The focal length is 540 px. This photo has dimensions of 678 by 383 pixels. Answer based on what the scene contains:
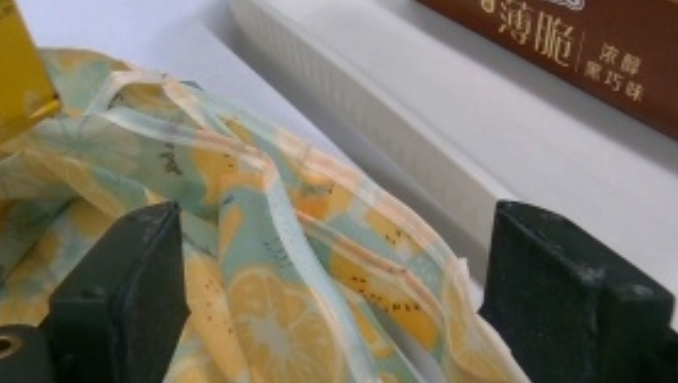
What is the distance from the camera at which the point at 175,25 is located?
0.319m

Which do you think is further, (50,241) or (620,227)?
(50,241)

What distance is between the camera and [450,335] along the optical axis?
0.474ft

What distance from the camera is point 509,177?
8.45 inches

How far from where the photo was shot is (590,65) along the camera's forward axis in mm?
218

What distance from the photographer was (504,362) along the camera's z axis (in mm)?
125

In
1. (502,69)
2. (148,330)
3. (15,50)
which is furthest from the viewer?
(502,69)

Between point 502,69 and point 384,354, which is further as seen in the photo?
point 502,69

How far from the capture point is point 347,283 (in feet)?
0.601

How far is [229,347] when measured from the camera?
5.61 inches

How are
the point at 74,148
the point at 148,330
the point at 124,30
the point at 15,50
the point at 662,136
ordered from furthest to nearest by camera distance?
the point at 124,30 → the point at 662,136 → the point at 74,148 → the point at 15,50 → the point at 148,330

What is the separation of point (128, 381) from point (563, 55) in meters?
0.215

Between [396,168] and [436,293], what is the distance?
77mm

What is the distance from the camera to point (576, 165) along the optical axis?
21.3 cm

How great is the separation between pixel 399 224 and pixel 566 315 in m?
0.096

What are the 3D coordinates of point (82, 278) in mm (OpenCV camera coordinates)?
(-35, 12, 71)

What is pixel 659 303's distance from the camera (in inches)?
2.76

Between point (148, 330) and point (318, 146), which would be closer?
point (148, 330)

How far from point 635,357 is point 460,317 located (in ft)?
0.234

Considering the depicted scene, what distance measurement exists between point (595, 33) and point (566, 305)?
16.3cm

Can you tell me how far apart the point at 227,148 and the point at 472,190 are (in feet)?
0.282

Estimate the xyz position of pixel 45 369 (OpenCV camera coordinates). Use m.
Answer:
(-0.035, 0.021, 0.060)

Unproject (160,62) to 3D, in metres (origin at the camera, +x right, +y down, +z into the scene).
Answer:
(-0.101, -0.073, 0.301)
